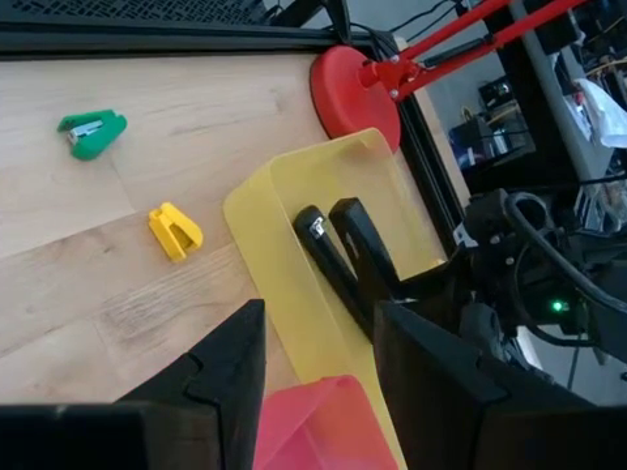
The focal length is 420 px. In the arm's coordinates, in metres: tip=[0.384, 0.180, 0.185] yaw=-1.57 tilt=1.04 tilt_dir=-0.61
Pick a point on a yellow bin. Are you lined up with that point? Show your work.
Yellow bin: at (348, 167)
Where the gripper would land, going straight down: (61, 376)
Error right in the image ≈ 0.229 m
Error up in the image ≈ 0.228 m
Image right, in the arm's axes = (cos(yaw), sin(yaw)) = (cos(-1.57), sin(-1.57)) = (0.001, -1.000)
Image up, in the arm's axes = (-sin(yaw), cos(yaw)) = (1.000, 0.001)
Move = error right × image right + error up × image up = 0.229 × (0.001, -1.000) + 0.228 × (1.000, 0.001) = (0.228, -0.229) m
Target = tip + move = (0.384, 0.180) + (0.228, -0.229) = (0.612, -0.049) m
Distance to move = √(0.228² + (-0.229)²) = 0.323 m
Lined up (within 0.02 m)? 0.323 ≥ 0.02, so no
